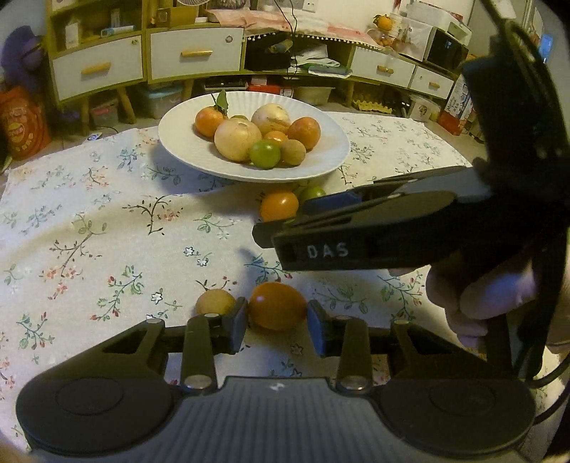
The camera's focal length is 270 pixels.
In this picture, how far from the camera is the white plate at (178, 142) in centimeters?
That's 24.2 centimeters.
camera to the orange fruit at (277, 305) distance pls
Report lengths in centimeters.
The camera is 14.3 centimeters from the orange fruit at (277, 305).
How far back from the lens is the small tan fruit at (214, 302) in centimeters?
I'd estimate 15.4 centimeters.
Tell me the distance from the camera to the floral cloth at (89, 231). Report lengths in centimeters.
Looks like 18.9 centimeters.
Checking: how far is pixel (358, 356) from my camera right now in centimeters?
It's 7.2 centimeters away.
